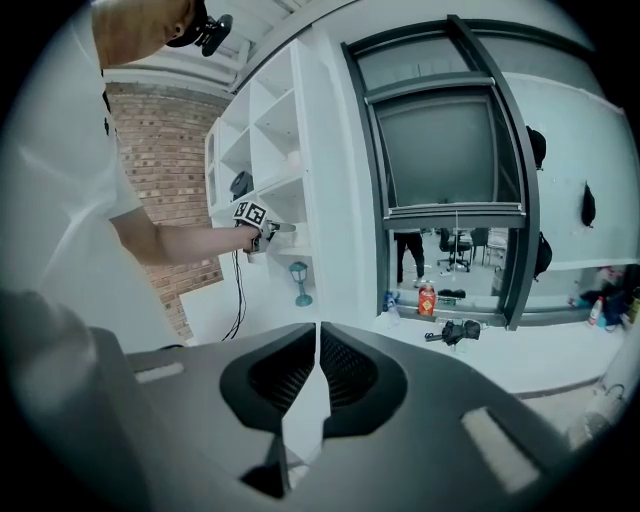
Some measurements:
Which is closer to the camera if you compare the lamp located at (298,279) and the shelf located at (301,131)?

the shelf

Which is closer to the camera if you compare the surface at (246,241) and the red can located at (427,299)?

the surface at (246,241)

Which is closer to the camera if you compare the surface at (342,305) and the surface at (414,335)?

the surface at (342,305)

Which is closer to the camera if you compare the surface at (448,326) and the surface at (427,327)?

the surface at (448,326)

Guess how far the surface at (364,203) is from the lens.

749 millimetres

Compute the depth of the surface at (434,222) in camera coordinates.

719 millimetres

